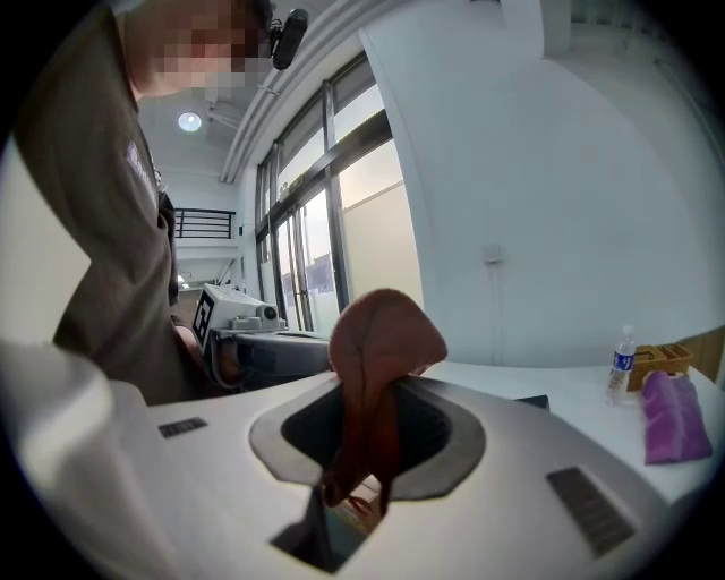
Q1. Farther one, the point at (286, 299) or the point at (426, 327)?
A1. The point at (286, 299).

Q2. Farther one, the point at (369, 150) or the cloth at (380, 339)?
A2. The point at (369, 150).

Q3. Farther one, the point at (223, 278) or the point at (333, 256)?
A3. The point at (223, 278).

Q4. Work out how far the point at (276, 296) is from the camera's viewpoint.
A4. 264 cm.

